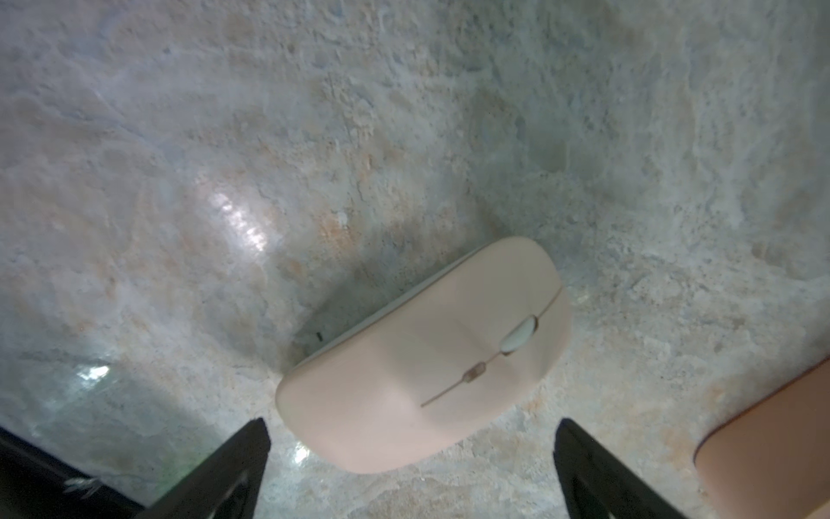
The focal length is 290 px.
the pastel pink oval wireless mouse how wide
Use mm. No need to be exact. Don't use digits. Answer: Fifty-five millimetres
Need the pastel pink oval wireless mouse's length. Use mm. No need to be exact. Don't use digits. Answer: One hundred seven millimetres
What's the range from the camera to the grey marbled tabletop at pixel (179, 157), in mm? No need to be exact. Don't use digits. Answer: Eighty-five millimetres
